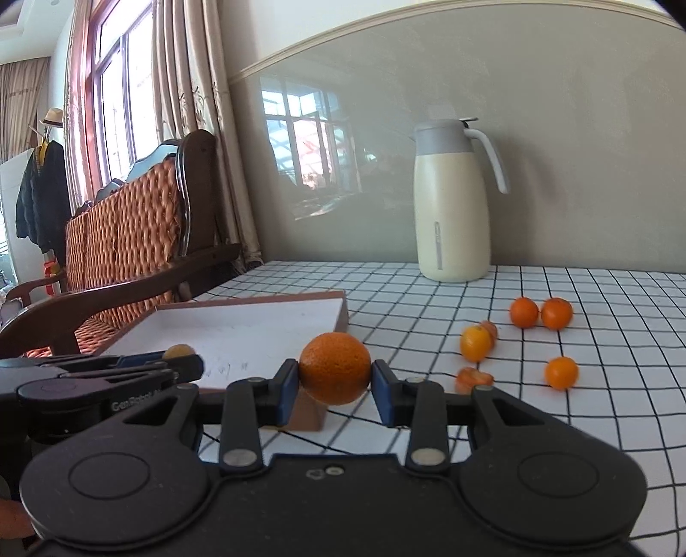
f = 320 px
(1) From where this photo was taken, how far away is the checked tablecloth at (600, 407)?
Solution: 19.6 cm
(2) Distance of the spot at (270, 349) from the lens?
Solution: 39.9 cm
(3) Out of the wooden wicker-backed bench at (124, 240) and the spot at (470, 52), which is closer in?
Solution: the spot at (470, 52)
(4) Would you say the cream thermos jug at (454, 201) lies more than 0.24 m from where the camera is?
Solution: yes
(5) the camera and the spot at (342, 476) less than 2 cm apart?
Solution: no
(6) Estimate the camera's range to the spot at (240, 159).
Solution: 81.6 cm
